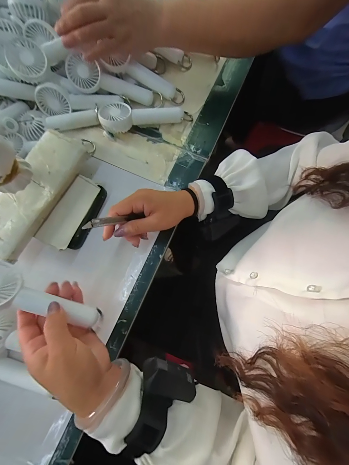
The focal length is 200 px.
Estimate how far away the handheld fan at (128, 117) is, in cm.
36.2
